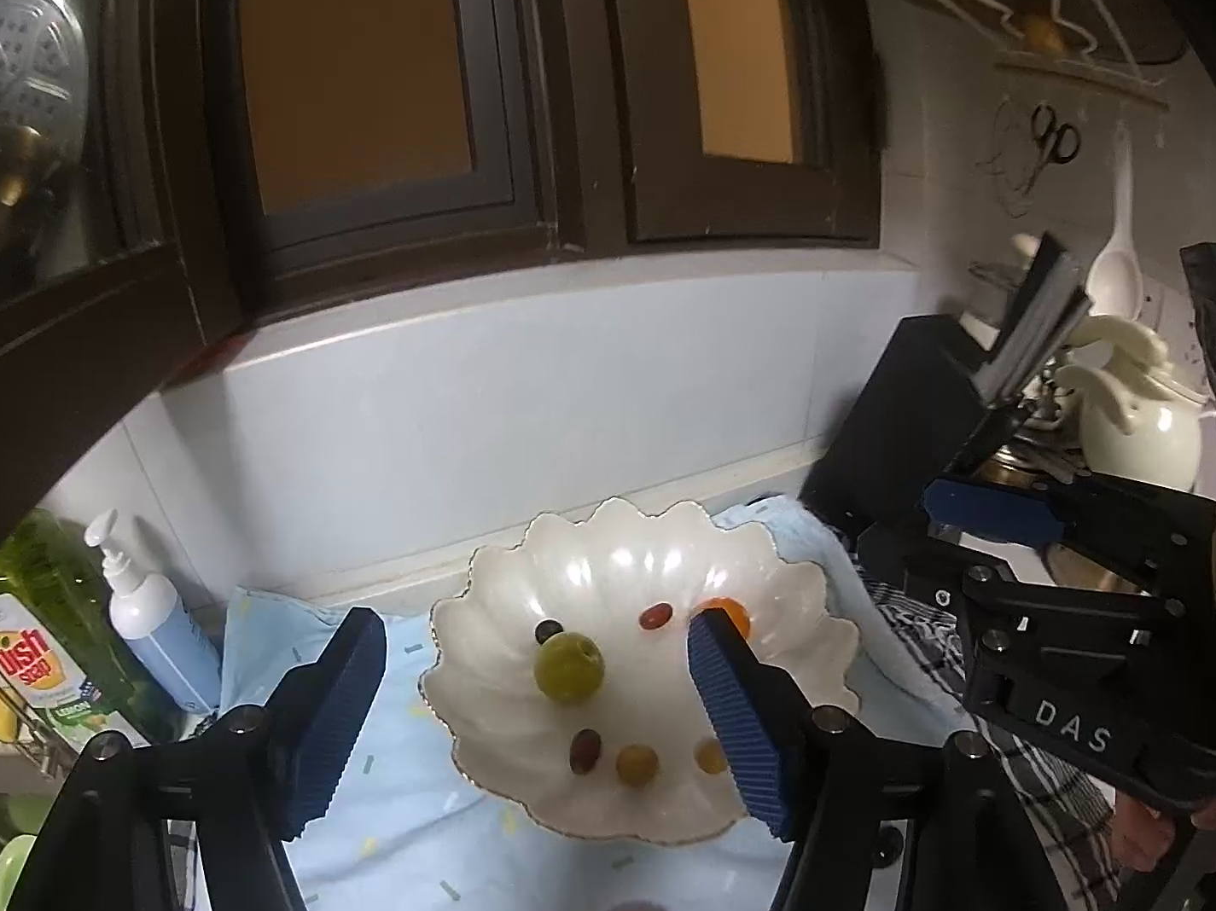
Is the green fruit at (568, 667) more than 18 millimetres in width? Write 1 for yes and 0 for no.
1
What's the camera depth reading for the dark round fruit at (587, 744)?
299 millimetres
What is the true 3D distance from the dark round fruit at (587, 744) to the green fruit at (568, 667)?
52 millimetres
